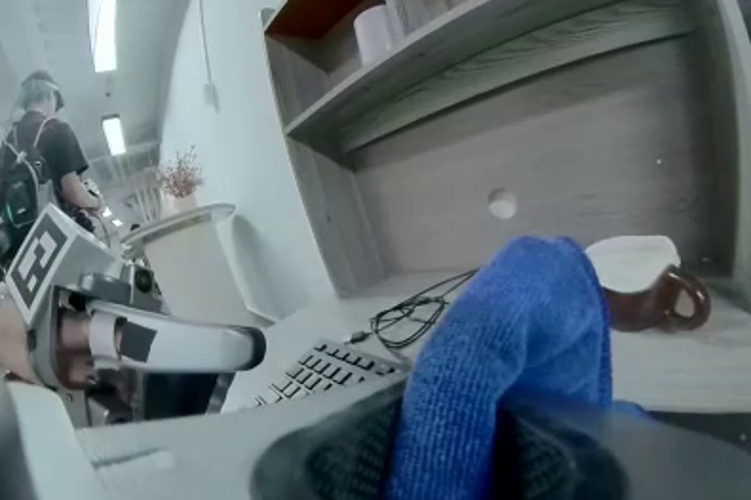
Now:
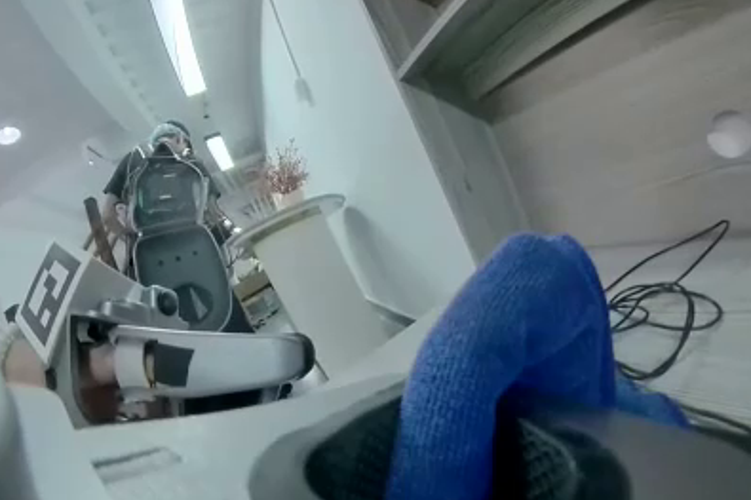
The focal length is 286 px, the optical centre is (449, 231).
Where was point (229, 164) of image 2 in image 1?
[120, 149]
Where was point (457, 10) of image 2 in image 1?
[325, 102]
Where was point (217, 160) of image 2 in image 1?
[110, 143]
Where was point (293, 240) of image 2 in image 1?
[183, 243]
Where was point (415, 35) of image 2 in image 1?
[302, 102]
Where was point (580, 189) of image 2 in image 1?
[410, 229]
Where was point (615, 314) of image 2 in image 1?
[399, 313]
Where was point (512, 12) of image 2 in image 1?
[369, 101]
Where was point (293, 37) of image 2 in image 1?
[213, 41]
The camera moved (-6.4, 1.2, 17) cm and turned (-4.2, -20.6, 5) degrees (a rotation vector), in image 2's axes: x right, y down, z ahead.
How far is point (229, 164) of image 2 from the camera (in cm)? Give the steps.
Match in image 1: (120, 149)
Lens distortion: too large to triangulate
Depth ≈ 314.0 cm
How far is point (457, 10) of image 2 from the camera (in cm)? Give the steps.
Match in image 1: (325, 102)
Lens distortion: too large to triangulate
Depth ≈ 25.1 cm
